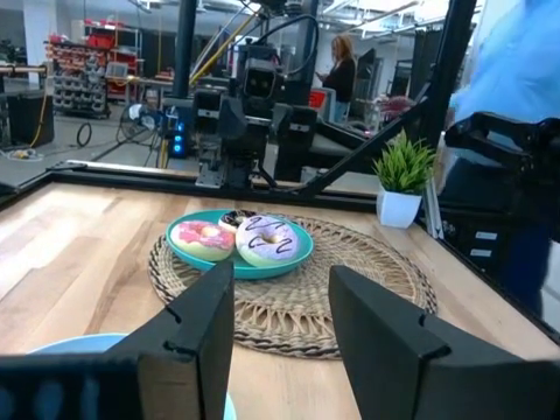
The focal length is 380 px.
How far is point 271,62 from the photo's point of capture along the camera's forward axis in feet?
1.777

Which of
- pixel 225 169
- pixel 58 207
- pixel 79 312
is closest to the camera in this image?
pixel 79 312

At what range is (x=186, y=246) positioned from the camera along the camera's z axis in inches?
16.64

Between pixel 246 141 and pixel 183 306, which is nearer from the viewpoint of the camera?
pixel 183 306

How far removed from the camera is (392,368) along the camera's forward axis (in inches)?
2.85

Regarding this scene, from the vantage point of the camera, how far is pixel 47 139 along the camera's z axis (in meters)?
3.222

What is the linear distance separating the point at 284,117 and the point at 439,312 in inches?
13.90

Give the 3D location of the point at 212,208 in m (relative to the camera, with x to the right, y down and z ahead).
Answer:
(-0.104, -0.002, 0.575)

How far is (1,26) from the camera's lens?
3.475 meters

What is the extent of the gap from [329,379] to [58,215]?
15.58 inches

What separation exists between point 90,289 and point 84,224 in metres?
0.142

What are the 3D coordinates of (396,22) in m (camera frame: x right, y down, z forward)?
(0.981, -1.596, 3.305)

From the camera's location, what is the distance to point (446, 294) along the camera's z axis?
0.429 meters

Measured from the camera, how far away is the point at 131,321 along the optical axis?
0.320 meters

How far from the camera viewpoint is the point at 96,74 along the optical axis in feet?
11.912

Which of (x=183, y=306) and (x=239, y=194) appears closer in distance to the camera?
(x=183, y=306)

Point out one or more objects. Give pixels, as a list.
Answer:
- light-blue shirt (541, 70)

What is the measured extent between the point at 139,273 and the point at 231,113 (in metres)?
0.261
